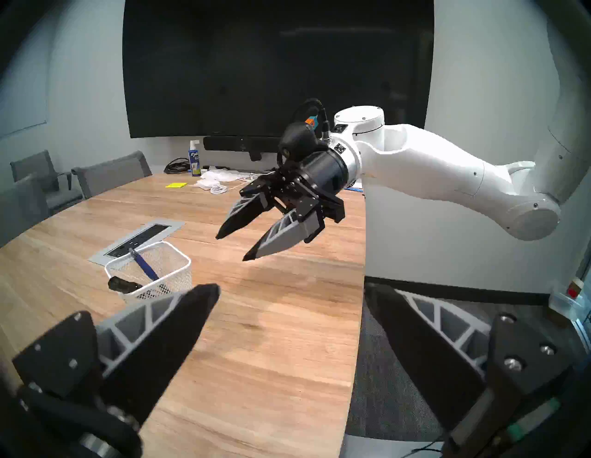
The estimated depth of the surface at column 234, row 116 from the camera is 109.4 cm.
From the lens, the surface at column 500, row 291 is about 129.7 cm away.
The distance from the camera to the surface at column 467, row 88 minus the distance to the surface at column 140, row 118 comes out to -32.1 cm.
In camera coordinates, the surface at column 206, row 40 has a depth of 94.8 cm.
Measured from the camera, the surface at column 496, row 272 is 125.9 cm away.
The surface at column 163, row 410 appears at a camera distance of 21.2 cm.
